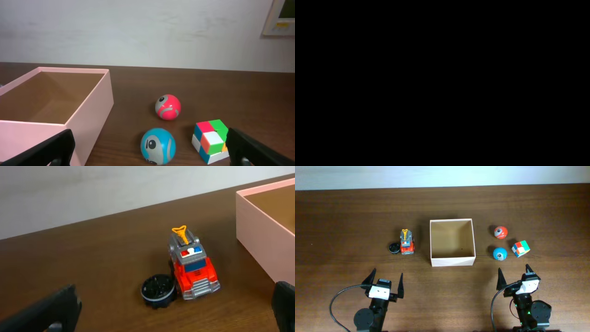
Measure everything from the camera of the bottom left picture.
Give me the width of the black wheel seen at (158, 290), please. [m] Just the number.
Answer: 0.052
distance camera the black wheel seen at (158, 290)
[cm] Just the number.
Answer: 30.3
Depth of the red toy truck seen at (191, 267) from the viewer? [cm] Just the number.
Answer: 28.6
